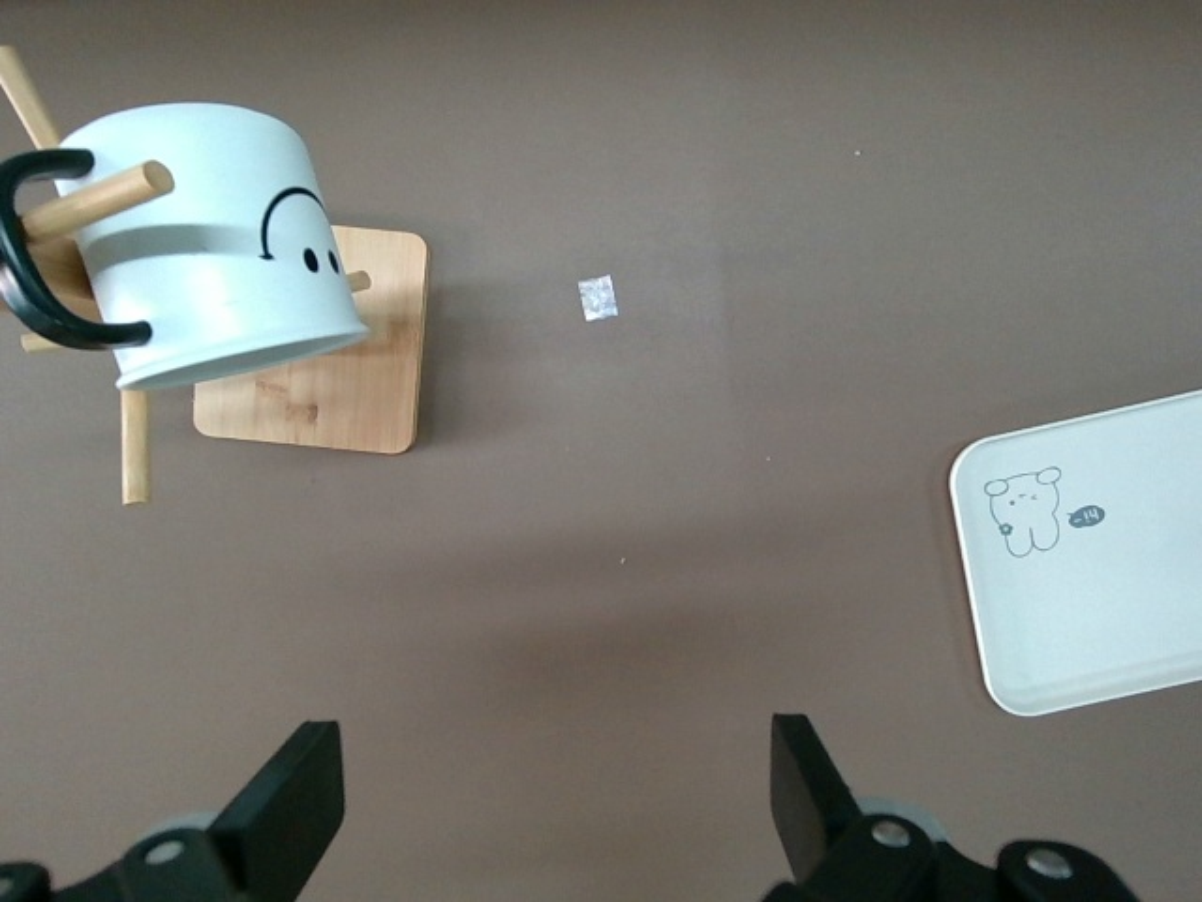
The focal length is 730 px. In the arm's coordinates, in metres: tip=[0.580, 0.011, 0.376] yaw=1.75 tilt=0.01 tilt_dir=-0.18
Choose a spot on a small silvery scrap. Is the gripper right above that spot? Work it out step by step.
Small silvery scrap: at (596, 297)
Spot straight below the gripper: (595, 493)
Offset right in the image ≈ 0.003 m
Offset up in the image ≈ 0.145 m
Image right, in the arm's axes = (cos(yaw), sin(yaw)) = (cos(1.75), sin(1.75)) = (-0.178, 0.984)
Image up, in the arm's axes = (-sin(yaw), cos(yaw)) = (-0.984, -0.178)
Move = offset right × image right + offset up × image up = 0.003 × (-0.178, 0.984) + 0.145 × (-0.984, -0.178) = (-0.143, -0.023) m
Goal = tip + move = (0.580, 0.011) + (-0.143, -0.023) = (0.437, -0.012) m
Distance to move = √((-0.143)² + (-0.023)²) = 0.145 m
Lined up (within 0.02 m)? 0.145 ≥ 0.02, so no
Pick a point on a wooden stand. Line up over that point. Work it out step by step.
Wooden stand: at (318, 384)
Spot straight below the gripper: (595, 493)
Offset right in the image ≈ -0.201 m
Offset up in the image ≈ 0.085 m
Image right, in the arm's axes = (cos(yaw), sin(yaw)) = (cos(1.75), sin(1.75)) = (-0.178, 0.984)
Image up, in the arm's axes = (-sin(yaw), cos(yaw)) = (-0.984, -0.178)
Move = offset right × image right + offset up × image up = -0.201 × (-0.178, 0.984) + 0.085 × (-0.984, -0.178) = (-0.048, -0.213) m
Goal = tip + move = (0.580, 0.011) + (-0.048, -0.213) = (0.532, -0.202) m
Distance to move = √((-0.048)² + (-0.213)²) = 0.218 m
Lined up to begin with (within 0.02 m)? 0.218 ≥ 0.02, so no
